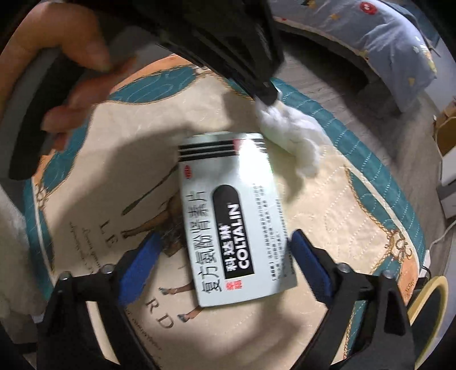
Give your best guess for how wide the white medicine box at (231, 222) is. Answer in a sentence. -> It measures about 6.8 centimeters.
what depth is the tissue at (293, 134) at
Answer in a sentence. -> Its depth is about 12.8 centimeters.
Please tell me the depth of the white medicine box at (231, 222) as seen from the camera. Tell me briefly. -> Maybe 11.4 centimeters.
